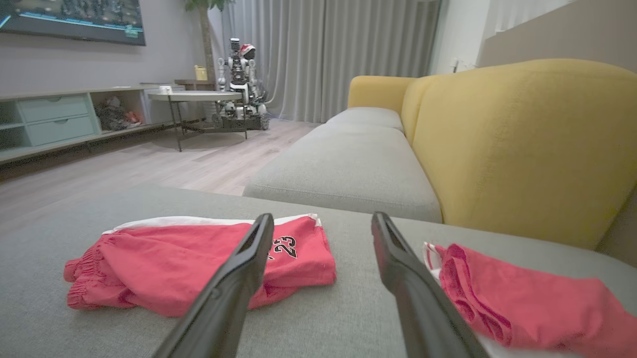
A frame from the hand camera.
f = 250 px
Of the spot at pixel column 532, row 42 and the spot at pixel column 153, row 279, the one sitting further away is the spot at pixel column 532, row 42.
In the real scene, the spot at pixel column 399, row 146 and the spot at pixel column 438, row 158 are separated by 25.3 centimetres, point to point.
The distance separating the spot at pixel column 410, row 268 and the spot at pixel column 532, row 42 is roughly 118.6 centimetres.
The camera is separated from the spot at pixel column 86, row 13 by 178.7 centimetres.
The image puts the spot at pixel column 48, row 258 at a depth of 32.9 centimetres.
